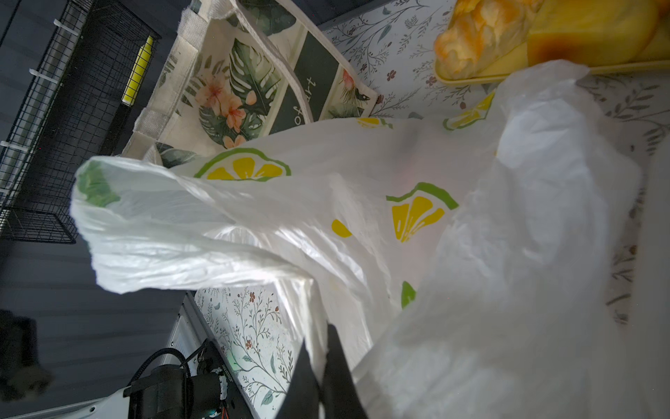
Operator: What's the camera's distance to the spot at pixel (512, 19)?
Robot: 23.8 cm.
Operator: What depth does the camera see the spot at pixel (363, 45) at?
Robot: 44.4 cm.
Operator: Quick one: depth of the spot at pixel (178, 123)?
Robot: 21.0 cm.
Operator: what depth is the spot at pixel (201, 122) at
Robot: 22.3 cm.
